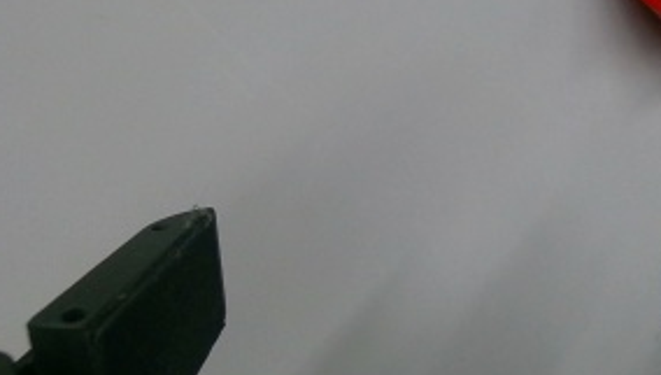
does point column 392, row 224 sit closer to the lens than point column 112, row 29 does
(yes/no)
Yes.
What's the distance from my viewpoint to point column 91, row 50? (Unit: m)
0.226 metres.
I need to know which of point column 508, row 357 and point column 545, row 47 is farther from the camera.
Point column 545, row 47.
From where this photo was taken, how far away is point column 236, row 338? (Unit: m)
0.140 metres.
